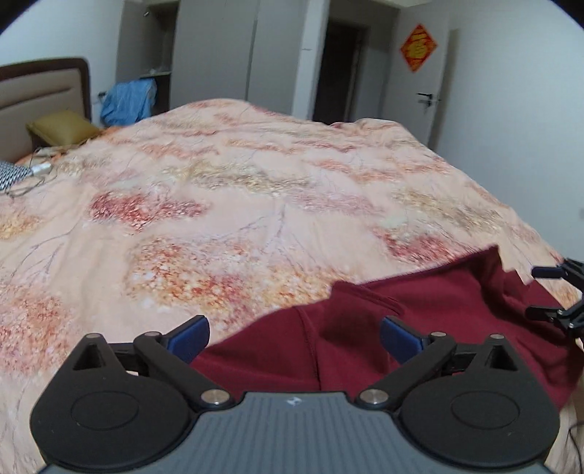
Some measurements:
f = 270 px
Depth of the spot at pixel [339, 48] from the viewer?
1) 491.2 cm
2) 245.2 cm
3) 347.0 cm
3
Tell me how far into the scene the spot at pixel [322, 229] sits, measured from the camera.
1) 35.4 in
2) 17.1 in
2
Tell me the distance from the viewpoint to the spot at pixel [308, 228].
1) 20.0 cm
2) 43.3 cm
2
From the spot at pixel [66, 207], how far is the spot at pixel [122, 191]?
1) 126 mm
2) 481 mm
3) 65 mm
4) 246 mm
1
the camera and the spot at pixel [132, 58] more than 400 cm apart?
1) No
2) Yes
1
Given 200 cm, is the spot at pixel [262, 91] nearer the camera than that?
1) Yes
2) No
2
